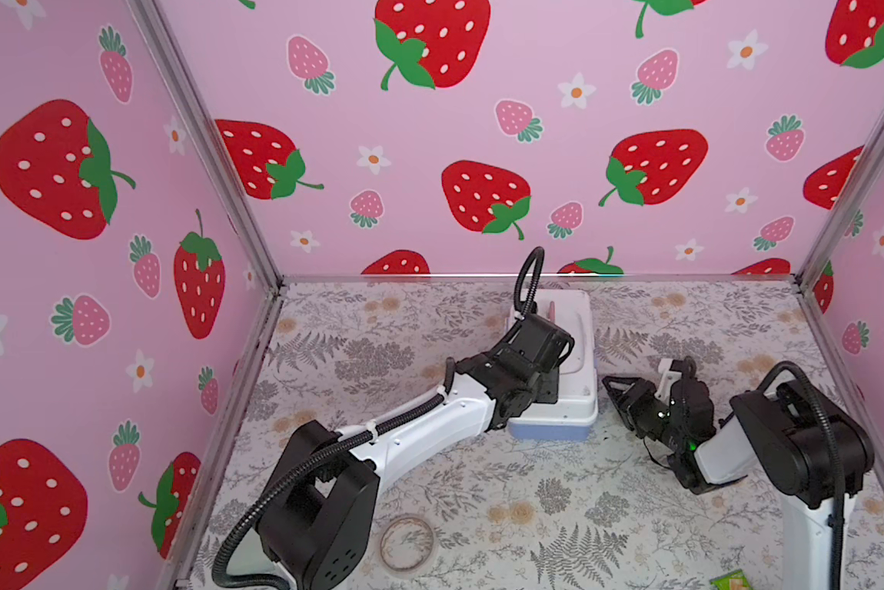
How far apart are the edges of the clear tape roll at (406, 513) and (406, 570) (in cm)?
8.3
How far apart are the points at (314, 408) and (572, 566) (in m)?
0.54
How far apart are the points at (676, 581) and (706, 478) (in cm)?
17.7
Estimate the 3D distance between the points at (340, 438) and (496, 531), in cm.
46.2
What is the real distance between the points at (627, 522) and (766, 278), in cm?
70.3
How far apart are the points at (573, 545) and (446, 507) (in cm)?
21.1
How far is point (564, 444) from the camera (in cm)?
98.6
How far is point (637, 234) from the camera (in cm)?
119.3
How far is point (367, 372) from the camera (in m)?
1.09
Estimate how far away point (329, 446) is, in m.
0.52
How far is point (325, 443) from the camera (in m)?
0.52
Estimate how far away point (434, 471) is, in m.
0.95
